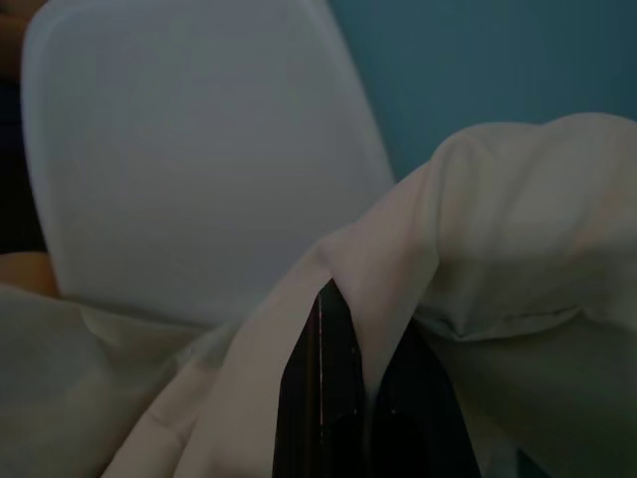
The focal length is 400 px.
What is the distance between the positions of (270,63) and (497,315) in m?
0.28

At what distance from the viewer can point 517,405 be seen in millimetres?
86

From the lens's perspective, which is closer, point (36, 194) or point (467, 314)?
point (467, 314)

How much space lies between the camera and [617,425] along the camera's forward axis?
8.1 centimetres

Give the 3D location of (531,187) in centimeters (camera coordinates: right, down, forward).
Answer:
(4.2, -0.9, 7.9)

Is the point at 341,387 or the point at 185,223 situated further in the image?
the point at 185,223

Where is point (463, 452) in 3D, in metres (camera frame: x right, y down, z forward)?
(0.023, 0.034, 0.063)

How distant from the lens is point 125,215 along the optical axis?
14.36 inches

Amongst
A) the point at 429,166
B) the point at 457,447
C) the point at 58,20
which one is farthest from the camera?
the point at 58,20

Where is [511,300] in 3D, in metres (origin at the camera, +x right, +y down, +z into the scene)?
(0.038, 0.013, 0.080)

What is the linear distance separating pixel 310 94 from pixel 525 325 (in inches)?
10.71

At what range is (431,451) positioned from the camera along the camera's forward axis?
2.46 inches

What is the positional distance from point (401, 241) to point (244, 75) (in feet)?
0.92

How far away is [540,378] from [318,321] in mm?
48

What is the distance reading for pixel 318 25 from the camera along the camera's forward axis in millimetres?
297

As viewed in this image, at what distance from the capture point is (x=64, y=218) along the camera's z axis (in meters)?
0.36

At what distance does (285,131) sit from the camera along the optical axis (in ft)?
1.09

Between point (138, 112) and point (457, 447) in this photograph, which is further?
point (138, 112)

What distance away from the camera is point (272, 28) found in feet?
0.99

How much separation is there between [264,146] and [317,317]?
27.8 centimetres

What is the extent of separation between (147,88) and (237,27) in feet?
0.29

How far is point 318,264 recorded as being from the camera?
108 millimetres

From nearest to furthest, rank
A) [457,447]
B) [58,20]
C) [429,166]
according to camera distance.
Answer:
[457,447] → [429,166] → [58,20]
